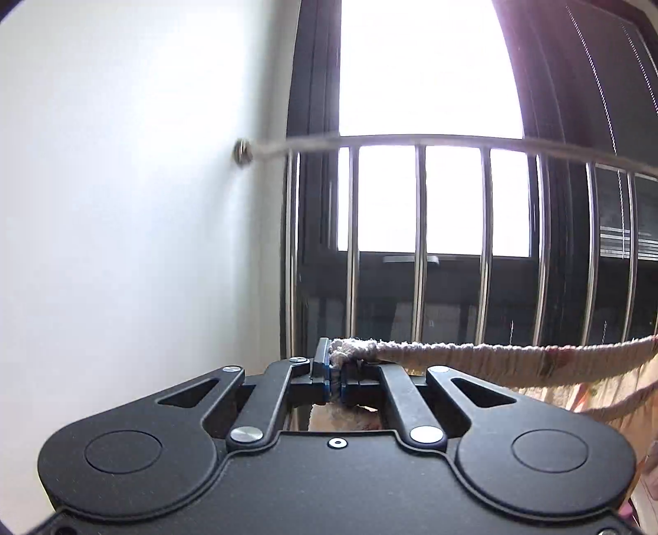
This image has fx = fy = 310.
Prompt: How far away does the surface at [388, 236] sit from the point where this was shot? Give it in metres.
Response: About 0.640 m.

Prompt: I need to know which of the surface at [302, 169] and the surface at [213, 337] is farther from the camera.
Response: The surface at [302, 169] is farther.

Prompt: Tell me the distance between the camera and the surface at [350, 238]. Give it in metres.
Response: Roughly 0.650 m.

